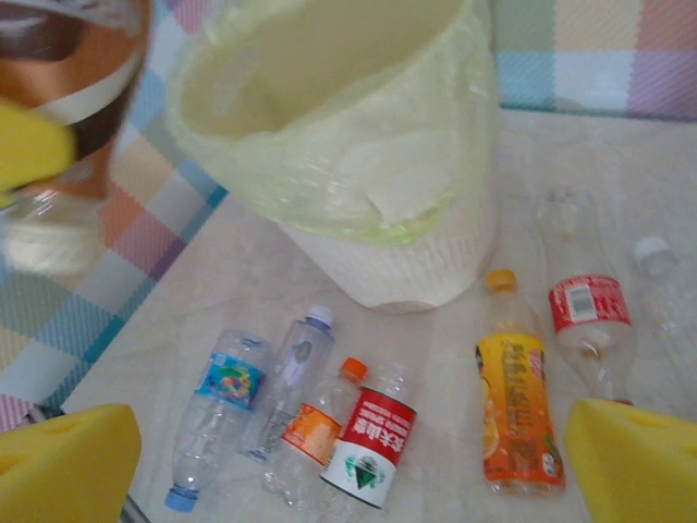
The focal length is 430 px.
### What left-right and up-down translation of the end effector aligns it with the orange label located at <521, 452>, leaving depth alone in centimetres?
13.7 centimeters right and 20.8 centimeters down

### The blue cap located at <180, 500>, left or right of the fingertips, and how much in centimetres?
17.4 centimeters left

### Should you shift left or right to be lined up with the white cap located at <647, 245>?
right

### The blue cap located at <180, 500> - up or down from the gripper axis in the wrist image?
down

